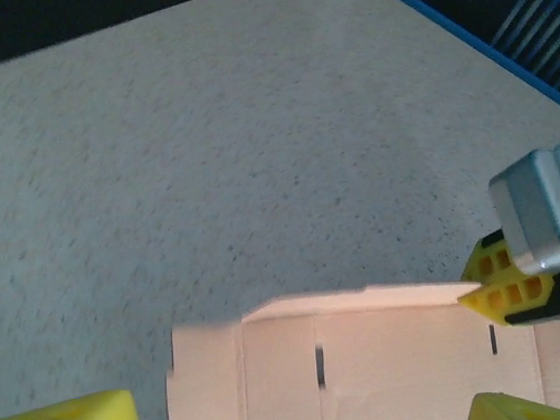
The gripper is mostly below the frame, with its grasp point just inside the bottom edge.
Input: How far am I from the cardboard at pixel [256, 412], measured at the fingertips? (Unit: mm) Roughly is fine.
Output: 106
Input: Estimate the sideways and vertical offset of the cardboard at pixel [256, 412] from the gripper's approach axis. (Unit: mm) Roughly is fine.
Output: 20 left, 76 down
